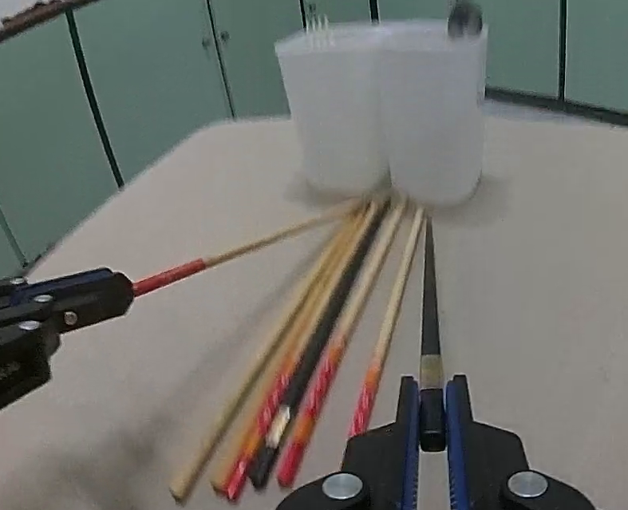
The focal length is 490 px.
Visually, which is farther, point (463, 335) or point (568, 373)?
point (463, 335)

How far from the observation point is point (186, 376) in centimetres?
26.1

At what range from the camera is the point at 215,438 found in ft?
0.722

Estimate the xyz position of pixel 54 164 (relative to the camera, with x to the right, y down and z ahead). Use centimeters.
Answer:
(-85.0, -28.3, 140.4)

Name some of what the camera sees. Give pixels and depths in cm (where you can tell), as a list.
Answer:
- black chopstick (428, 279)
- bins (383, 112): 33.1 cm

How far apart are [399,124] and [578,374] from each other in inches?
8.00

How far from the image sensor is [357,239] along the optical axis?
0.330m

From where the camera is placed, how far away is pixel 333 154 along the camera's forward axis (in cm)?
36.9

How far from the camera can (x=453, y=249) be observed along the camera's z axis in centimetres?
30.0

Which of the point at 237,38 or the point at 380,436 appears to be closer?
the point at 380,436

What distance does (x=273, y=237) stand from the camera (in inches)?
13.96

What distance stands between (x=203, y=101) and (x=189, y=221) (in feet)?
4.582

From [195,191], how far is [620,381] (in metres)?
0.388

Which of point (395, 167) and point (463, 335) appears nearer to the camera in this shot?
point (463, 335)

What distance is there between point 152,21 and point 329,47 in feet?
4.603

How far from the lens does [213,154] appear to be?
52.7cm

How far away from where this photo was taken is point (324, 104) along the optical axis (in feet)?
1.124

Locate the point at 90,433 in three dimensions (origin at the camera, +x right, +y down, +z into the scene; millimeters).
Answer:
(-129, 95, 240)
